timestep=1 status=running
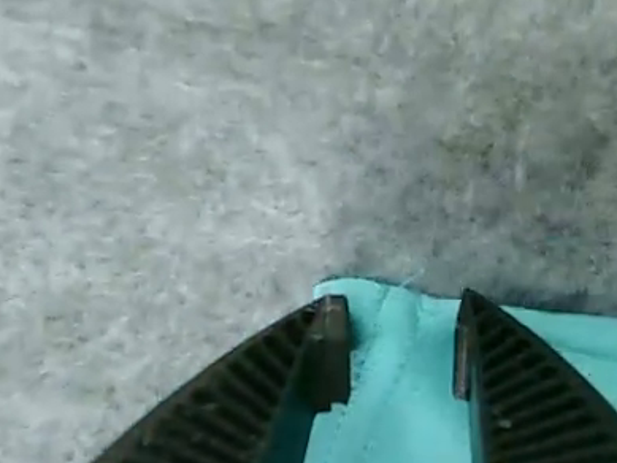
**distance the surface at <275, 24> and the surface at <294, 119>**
1.6 cm

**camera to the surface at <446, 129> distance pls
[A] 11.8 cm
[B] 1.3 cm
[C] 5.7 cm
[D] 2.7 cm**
[A]

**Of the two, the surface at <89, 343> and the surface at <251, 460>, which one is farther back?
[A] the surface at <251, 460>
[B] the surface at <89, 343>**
[B]

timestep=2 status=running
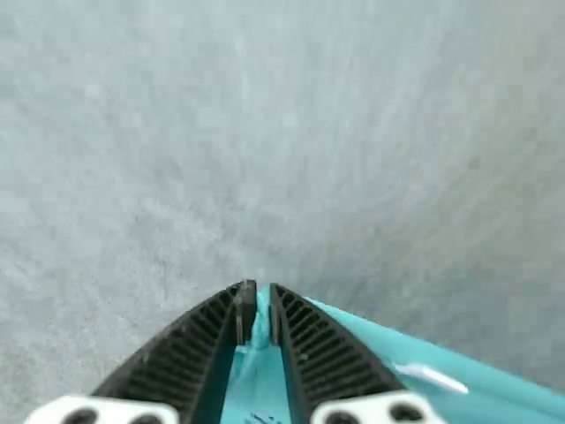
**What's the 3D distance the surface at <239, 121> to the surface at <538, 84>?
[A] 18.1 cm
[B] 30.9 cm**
[A]

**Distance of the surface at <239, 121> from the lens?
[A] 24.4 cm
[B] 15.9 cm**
[A]

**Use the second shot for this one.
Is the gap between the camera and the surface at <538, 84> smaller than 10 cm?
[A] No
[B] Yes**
[A]

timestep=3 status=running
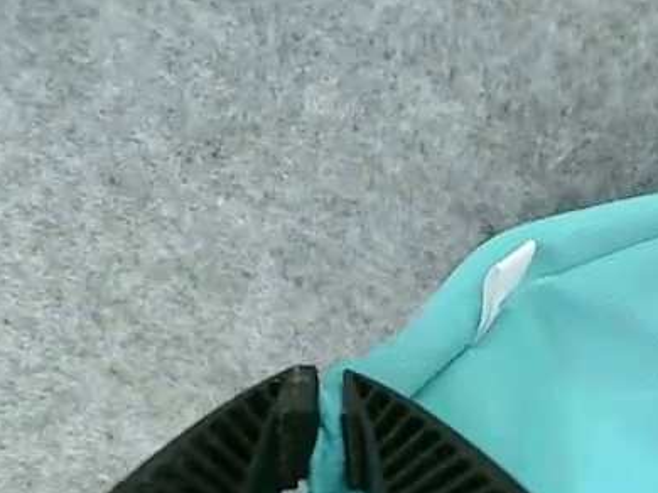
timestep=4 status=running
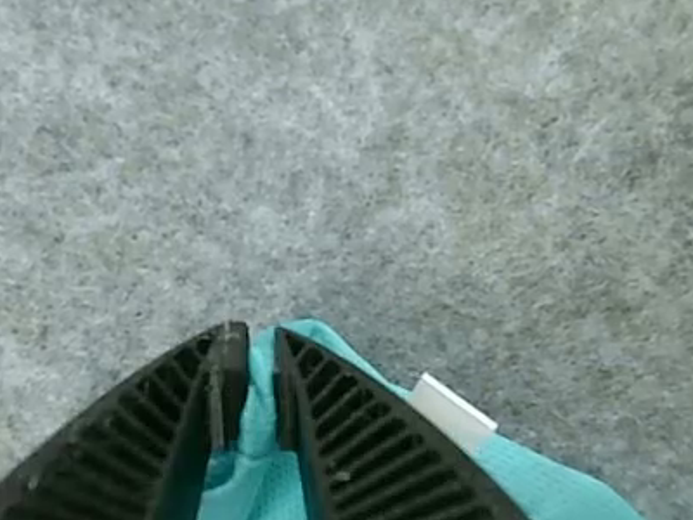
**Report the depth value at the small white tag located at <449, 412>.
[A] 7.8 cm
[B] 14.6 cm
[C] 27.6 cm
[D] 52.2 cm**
[B]

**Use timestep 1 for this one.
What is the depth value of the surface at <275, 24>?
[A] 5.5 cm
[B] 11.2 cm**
[B]

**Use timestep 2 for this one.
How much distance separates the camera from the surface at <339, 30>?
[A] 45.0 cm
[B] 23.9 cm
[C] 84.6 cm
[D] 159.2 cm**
[B]

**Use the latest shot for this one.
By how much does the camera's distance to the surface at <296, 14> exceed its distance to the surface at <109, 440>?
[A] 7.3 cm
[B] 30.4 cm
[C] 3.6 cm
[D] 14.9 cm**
[C]

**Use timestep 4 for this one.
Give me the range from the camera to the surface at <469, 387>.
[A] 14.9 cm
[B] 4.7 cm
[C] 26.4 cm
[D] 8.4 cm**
[A]

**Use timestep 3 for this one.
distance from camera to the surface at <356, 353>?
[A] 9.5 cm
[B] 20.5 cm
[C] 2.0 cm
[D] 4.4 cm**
[B]

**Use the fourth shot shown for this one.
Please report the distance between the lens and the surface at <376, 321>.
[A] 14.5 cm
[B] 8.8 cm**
[A]

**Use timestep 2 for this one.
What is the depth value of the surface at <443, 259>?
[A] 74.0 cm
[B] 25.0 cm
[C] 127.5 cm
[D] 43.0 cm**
[B]

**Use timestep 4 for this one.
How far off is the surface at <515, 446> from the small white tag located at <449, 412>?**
1.3 cm

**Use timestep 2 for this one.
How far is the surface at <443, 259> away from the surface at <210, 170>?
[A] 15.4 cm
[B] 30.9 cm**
[A]

